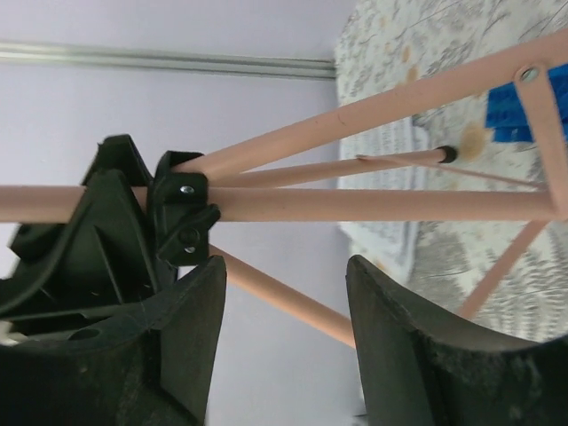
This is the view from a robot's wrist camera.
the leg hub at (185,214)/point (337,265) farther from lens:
point (337,265)
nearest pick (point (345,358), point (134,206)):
point (134,206)
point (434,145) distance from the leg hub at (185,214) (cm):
36.6
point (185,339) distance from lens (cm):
9.3
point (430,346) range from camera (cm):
6.4
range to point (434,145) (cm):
45.8
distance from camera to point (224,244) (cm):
74.2
